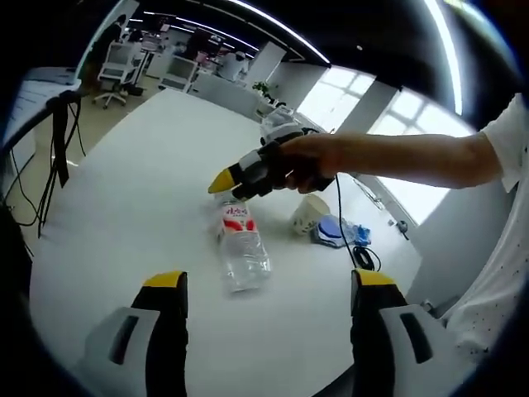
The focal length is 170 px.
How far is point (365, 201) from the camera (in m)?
1.17
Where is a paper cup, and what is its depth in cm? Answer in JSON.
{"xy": [312, 208], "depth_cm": 34.2}
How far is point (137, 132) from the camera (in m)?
0.32
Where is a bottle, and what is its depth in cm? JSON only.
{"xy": [243, 252], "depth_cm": 21.6}
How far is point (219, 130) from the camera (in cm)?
60.3
